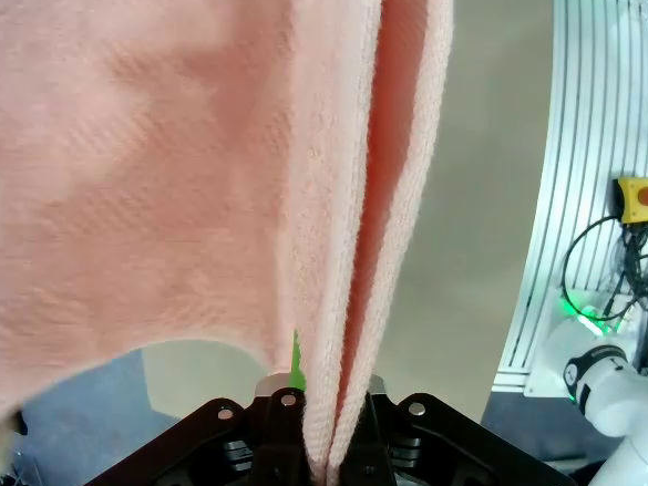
Q: Camera-to-point (514, 202) range?
A. 136 millimetres
B. 514 millimetres
C. 330 millimetres
D. 212 millimetres
A: B
Q: what is distance of point (583, 364) to the camera
A. 558 millimetres
B. 945 millimetres
A: A
Q: How far off is point (465, 167) from whoever took this picture?
A. 511 millimetres
B. 131 millimetres
C. 259 millimetres
A: A
